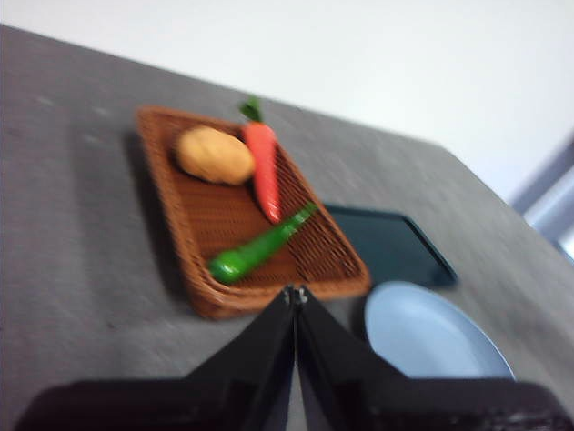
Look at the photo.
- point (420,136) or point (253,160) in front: Point (253,160).
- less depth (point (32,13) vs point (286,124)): Point (32,13).
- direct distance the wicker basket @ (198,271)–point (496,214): 84 centimeters.
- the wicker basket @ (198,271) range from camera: 32 centimeters.
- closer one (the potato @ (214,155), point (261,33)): The potato @ (214,155).
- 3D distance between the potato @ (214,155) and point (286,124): 35 centimeters.
